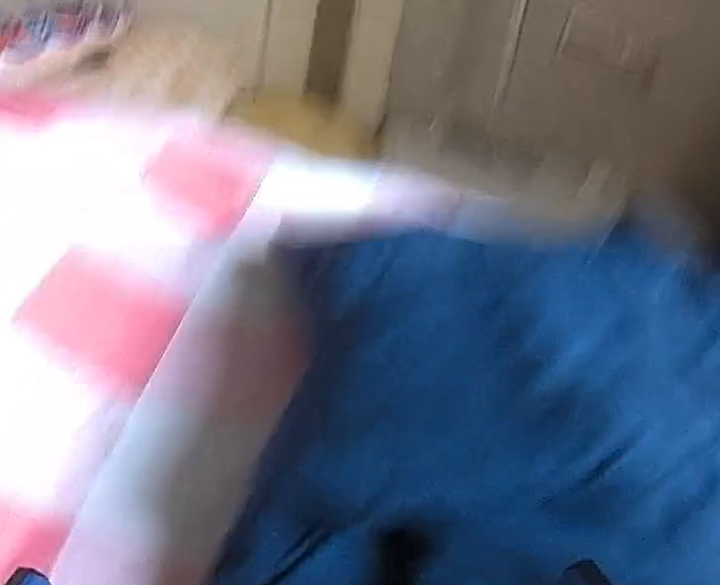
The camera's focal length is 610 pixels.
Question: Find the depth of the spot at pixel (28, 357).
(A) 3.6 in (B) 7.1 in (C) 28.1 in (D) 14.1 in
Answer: (B) 7.1 in

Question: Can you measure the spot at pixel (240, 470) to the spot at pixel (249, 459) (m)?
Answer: 0.005 m

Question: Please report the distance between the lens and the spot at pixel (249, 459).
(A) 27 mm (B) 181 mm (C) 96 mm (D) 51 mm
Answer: (B) 181 mm

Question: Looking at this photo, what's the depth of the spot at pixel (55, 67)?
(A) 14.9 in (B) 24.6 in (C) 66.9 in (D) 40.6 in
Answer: (B) 24.6 in

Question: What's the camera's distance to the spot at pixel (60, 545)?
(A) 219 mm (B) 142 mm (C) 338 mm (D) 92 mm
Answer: (B) 142 mm

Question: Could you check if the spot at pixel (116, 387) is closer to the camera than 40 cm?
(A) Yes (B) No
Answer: (A) Yes

